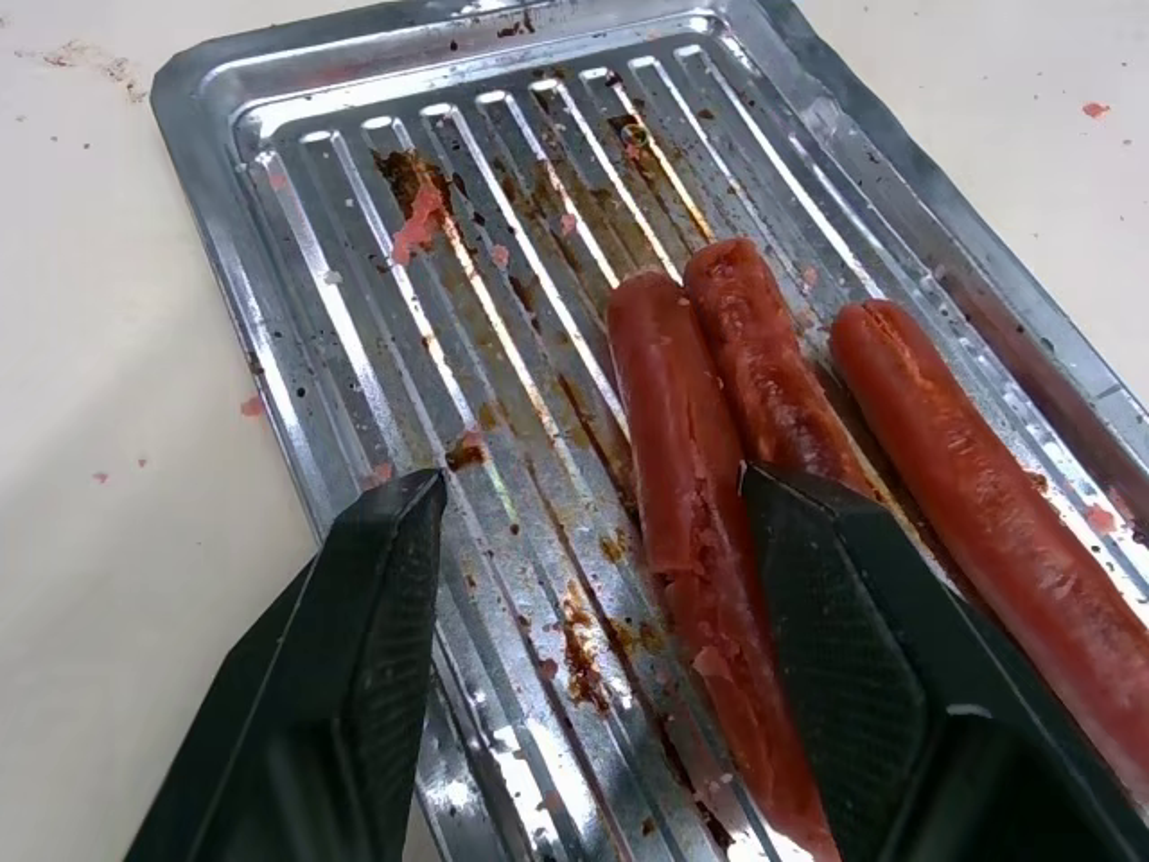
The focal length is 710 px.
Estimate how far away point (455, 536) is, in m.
0.117
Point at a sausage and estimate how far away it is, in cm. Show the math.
Location: (692, 521)
Edges: (638, 275), (771, 825)
Apparent size = sqrt((771 - 638)**2 + (825 - 275)**2) = 566 px
Actual size ~ 9.3 cm
Distance = focal length * actual size / apparent size = 710 * 9.3 / 566 = 11.7 cm
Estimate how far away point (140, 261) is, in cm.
13.1
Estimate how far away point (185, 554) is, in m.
0.111
